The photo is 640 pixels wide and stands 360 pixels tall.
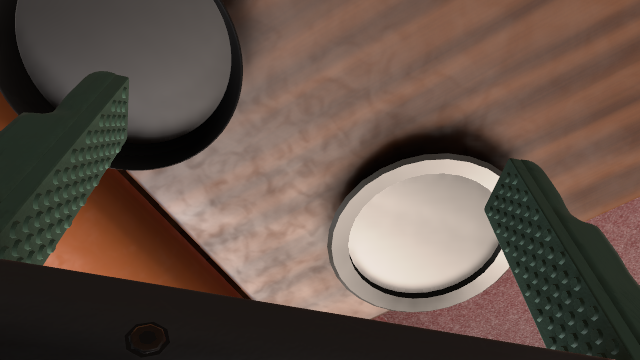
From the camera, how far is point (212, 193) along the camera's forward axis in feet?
1.970

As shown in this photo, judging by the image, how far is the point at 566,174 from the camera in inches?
24.10

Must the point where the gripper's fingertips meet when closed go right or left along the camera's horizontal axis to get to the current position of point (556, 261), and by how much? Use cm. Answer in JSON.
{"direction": "right", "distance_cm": 5.5}

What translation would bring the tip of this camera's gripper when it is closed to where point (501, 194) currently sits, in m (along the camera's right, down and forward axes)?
(0.054, 0.014, 0.002)

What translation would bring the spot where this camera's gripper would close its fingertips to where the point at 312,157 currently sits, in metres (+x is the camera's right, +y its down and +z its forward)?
(-0.009, -0.016, 0.430)

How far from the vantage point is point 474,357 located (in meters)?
0.067

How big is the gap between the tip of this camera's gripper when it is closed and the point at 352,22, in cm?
38.1

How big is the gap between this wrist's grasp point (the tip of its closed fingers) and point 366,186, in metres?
0.420

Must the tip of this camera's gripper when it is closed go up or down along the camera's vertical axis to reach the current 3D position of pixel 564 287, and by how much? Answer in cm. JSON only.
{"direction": "down", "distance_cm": 3.4}

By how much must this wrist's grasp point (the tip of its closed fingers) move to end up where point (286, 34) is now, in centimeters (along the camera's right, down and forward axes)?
(-3.3, -13.3, 35.5)

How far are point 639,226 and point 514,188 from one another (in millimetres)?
1816

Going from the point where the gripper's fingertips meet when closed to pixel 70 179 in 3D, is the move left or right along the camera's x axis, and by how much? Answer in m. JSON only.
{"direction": "left", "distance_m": 0.053}

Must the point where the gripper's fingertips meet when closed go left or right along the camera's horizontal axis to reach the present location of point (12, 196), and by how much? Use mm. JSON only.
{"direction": "left", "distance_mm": 54}

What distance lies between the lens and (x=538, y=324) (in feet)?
0.404

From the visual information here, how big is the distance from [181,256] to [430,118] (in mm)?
796

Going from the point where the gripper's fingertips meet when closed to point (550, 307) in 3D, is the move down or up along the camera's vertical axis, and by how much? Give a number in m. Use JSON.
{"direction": "down", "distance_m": 0.039}

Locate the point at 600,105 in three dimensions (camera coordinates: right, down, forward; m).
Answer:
(0.307, -0.082, 0.566)

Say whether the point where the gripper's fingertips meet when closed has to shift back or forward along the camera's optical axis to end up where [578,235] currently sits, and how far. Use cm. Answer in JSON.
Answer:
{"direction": "back", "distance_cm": 3.0}

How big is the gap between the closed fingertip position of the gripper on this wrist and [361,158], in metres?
0.436
